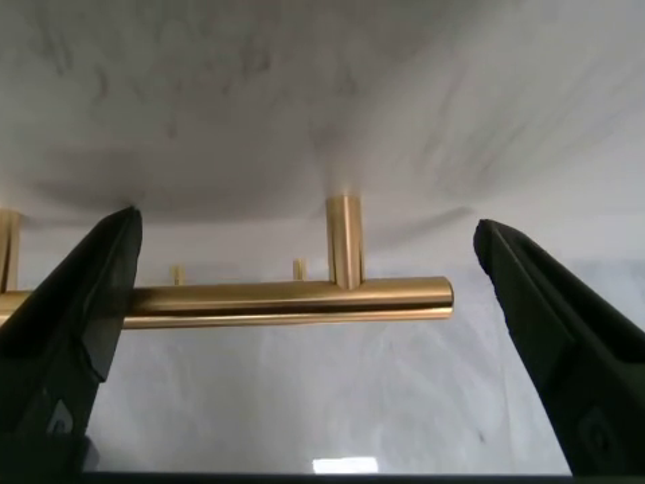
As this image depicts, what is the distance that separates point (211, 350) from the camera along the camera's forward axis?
1.613ft

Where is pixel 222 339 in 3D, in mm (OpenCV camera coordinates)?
(-115, 111, 494)

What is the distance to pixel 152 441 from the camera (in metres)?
0.465

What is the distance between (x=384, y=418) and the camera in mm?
512

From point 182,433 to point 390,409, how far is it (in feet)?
0.776

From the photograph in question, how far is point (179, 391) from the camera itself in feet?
1.579

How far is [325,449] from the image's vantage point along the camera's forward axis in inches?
19.59

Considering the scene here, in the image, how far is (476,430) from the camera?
525 mm

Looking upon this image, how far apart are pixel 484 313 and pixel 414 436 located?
0.164m

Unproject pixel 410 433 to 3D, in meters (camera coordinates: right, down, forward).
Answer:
(0.099, 0.220, 0.514)

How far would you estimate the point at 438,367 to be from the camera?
0.527 meters

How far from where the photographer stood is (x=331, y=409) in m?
0.504

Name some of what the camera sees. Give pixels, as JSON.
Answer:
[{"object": "gold handle", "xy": [255, 299]}]

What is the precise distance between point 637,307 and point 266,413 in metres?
0.460

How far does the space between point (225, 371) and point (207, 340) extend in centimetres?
4.0
